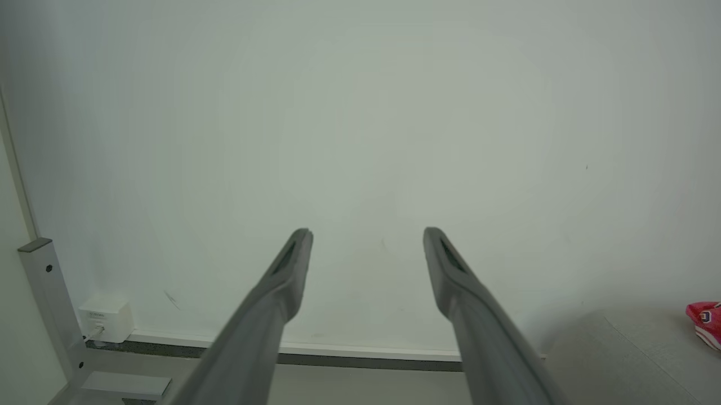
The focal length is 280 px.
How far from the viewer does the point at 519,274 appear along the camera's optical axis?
666mm

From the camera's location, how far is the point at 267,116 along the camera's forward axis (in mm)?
512

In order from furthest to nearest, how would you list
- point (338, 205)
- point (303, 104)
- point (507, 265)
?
point (507, 265) → point (338, 205) → point (303, 104)

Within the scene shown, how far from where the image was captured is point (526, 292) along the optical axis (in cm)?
68.8

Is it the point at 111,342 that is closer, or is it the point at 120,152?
the point at 120,152

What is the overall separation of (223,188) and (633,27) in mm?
852

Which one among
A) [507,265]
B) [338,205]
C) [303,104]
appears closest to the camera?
[303,104]

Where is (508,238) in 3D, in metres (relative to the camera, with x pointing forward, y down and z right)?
(0.628, 0.055, 0.344)

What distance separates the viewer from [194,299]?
643 mm

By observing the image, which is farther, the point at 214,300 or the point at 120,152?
the point at 214,300

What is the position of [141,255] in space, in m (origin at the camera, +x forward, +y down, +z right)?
(0.596, 0.089, -0.484)

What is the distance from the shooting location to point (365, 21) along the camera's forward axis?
1.525 ft

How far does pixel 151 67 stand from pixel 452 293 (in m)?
0.627

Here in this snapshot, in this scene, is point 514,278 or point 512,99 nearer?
point 512,99

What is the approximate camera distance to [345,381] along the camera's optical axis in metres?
0.699

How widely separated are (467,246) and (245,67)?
58.0cm

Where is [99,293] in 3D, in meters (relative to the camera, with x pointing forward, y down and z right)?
(0.623, 0.185, -0.611)

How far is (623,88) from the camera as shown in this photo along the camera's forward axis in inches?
20.52

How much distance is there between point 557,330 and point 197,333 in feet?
3.138

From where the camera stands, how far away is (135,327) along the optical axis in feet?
2.167

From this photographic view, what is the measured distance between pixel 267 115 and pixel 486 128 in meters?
0.423

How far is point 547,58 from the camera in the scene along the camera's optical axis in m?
0.498

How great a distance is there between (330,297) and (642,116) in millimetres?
785
